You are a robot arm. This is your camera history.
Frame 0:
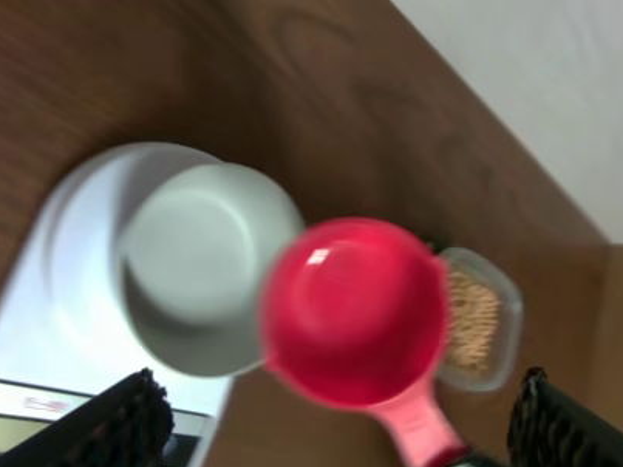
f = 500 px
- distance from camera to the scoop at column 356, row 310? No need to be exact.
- Roughly 18 centimeters from the viewpoint.
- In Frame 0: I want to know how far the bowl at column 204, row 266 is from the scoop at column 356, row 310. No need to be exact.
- 17 centimeters or so.
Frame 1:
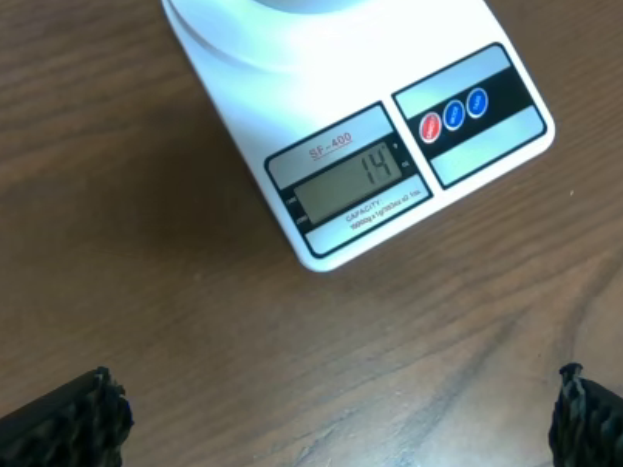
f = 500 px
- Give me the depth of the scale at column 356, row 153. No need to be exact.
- It's roughly 25 centimeters from the lens.
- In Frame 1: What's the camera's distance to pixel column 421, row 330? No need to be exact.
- 25 centimeters from the camera.
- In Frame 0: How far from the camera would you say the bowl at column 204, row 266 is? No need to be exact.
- 32 centimeters, roughly.
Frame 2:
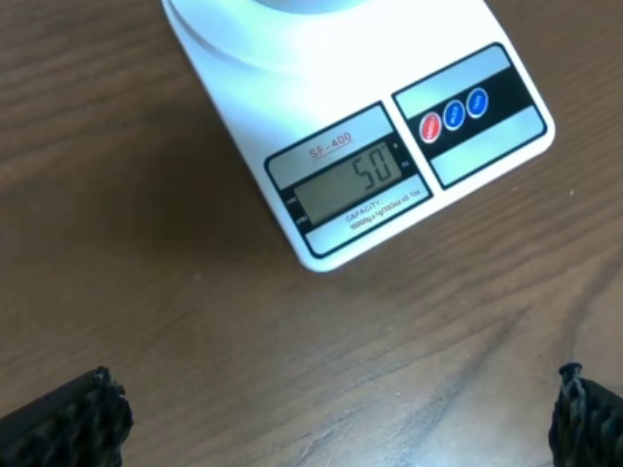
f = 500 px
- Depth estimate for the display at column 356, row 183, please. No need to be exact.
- It's roughly 25 centimeters from the lens.
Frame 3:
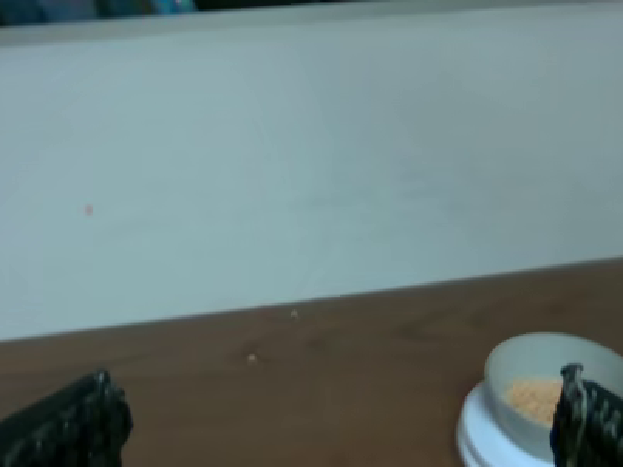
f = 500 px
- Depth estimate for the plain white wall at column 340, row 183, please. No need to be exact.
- 64 centimeters.
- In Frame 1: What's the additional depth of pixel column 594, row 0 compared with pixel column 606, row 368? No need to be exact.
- Pixel column 594, row 0 sits 4 centimeters further back.
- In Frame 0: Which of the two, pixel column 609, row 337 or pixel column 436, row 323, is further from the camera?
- Probably pixel column 609, row 337.
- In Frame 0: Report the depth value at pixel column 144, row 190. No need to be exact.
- Its depth is about 30 centimeters.
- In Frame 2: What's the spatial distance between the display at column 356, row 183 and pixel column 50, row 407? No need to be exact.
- That's roughly 18 centimeters.
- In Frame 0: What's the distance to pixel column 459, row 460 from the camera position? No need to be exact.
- Around 17 centimeters.
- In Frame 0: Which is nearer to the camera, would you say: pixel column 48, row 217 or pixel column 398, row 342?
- Closer: pixel column 398, row 342
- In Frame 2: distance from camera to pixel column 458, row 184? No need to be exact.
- It's 25 centimeters away.
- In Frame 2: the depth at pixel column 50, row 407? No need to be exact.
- Looks like 8 centimeters.
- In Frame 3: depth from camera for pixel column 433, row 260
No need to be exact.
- About 69 centimeters from the camera.
